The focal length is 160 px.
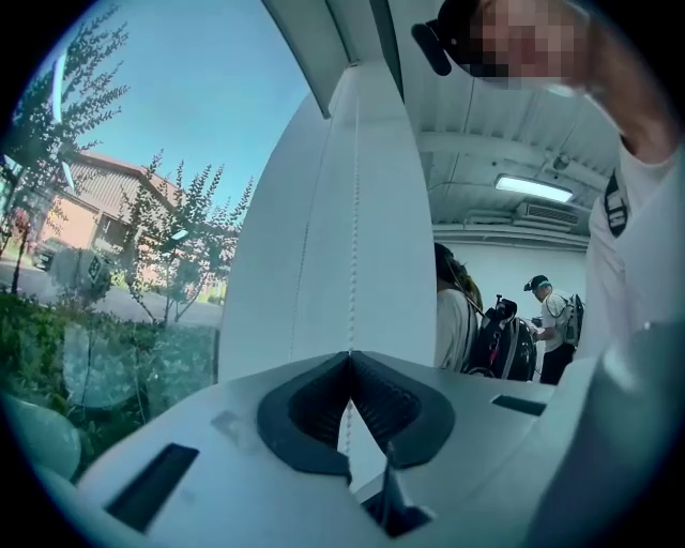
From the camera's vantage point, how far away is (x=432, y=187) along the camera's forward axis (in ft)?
6.27

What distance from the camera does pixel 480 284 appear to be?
7.115 ft

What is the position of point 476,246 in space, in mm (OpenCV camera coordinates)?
(2296, -456, 2340)

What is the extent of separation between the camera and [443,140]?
3.741 ft

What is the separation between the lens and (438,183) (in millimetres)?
1818

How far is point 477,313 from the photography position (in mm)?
473

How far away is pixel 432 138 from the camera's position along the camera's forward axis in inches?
45.63

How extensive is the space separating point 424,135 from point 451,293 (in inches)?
62.45

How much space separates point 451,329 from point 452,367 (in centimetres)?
13.5

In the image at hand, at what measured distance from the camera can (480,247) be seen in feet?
7.60

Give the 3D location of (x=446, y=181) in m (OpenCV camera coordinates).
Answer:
(1.332, -1.197, 1.742)

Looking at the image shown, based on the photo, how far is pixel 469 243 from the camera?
7.882ft

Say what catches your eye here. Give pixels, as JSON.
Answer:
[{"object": "chain", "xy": [355, 218]}, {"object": "blind", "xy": [310, 234]}]

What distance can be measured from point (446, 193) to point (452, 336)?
2.29 metres
